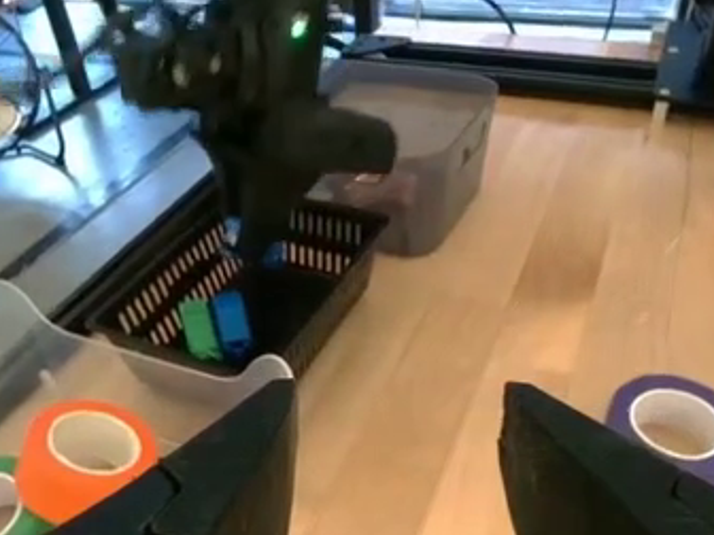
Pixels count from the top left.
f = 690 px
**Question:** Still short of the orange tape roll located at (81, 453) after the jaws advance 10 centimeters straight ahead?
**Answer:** yes

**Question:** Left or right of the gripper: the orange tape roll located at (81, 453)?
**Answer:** left

